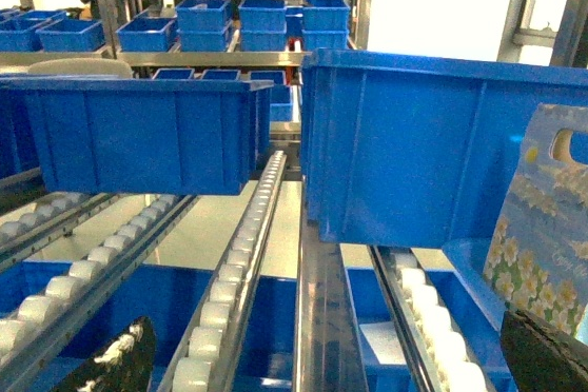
**In a straight line, how far is the flower gift bag near (561, 220) from the fingertips in inches? Number only.**
8.7

